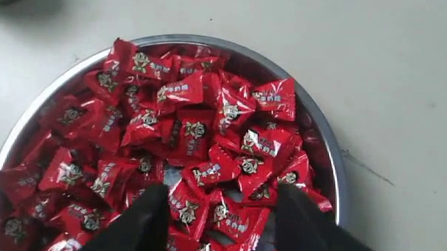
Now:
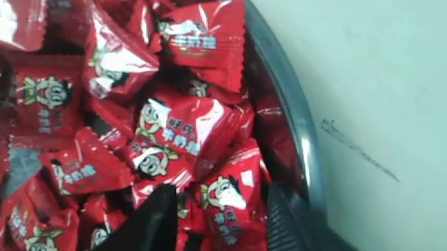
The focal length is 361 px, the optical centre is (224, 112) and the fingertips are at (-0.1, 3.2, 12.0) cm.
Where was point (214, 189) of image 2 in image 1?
[284, 179]
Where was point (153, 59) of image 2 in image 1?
[252, 105]
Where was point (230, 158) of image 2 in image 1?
[292, 162]
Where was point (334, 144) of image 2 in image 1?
[350, 164]
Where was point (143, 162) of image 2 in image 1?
[244, 166]
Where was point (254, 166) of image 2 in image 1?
[305, 164]
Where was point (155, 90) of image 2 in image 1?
[250, 126]
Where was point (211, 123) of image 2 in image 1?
[281, 140]
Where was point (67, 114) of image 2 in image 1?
[202, 143]
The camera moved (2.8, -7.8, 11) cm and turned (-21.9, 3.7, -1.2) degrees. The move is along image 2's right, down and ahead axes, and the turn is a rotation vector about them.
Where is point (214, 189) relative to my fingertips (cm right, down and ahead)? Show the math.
Match in image 1: (284, 179)
Lens distortion: small
Corrected for the turn = (284, 179) rotated by (21.9, -3.7, 1.2) degrees = (260, 40)
Shift in y = 40 − 189 = -149 px
Pixels from centre = 40 − 112 = -72 px
Depth = (focal length × move down − pixels from centre × move ahead) ÷ shift = (361 × (-7.8) − (-72) × 11) ÷ (-149) = (-2815.8 − (-792)) ÷ (-149) = -2023.8 ÷ (-149) = 13.6 cm
Right of the camera = (x − centre x) × depth ÷ focal length = (214 − 224) × 13.6 ÷ 361 = -0.4 cm
Down from the camera = (y − centre y) × depth ÷ focal length = (189 − 112) × 13.6 ÷ 361 = 2.9 cm
Offset = (right, down, depth) − fingertips = (-0.4, 2.9, 13.6) − (-0.1, 3.2, 12.0) = (-0.3, -0.3, 1.6) cm
Is that point where the fingertips would close? no
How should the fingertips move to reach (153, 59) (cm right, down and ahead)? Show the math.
Match in image 1: (252, 105)
Lens distortion: small
Corrected for the turn = (252, 105) rotated by (21.9, -3.7, 1.2) degrees = (231, -41)
Shift in y = -41 − 59 = -100 px
Pixels from centre = -41 − 112 = -153 px
Depth = (focal length × move down − pixels from centre × move ahead) ÷ shift = (361 × (-7.8) − (-153) × 11) ÷ (-100) = (-2815.8 − (-1683)) ÷ (-100) = -1132.8 ÷ (-100) = 11.3 cm
Right of the camera = (x − centre x) × depth ÷ focal length = (153 − 224) × 11.3 ÷ 361 = -2.2 cm
Down from the camera = (y − centre y) × depth ÷ focal length = (59 − 112) × 11.3 ÷ 361 = -1.7 cm
Offset = (right, down, depth) − fingertips = (-2.2, -1.7, 11.3) − (-0.1, 3.2, 12.0) = (-2.1, -4.9, -0.7) cm
Is that point where the fingertips would close? no
